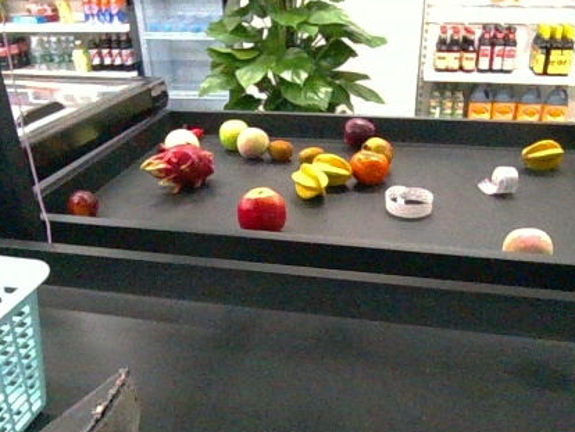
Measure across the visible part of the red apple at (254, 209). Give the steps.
Physical span ≈ 9.1 cm
Edges: (238, 209), (285, 209)
Span in the image = 285 − 238 = 47 px
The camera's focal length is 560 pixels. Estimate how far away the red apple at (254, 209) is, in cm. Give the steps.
Depth = focal length × physical span ÷ span in the image = 560 × 9.1 ÷ 47 = 108.4 cm
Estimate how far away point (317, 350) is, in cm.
77.4
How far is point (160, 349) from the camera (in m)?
0.782
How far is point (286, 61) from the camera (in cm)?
233.2
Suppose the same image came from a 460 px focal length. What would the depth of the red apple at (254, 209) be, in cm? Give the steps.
Depth = focal length × physical span ÷ span in the image = 460 × 9.1 ÷ 47 = 89.1 cm
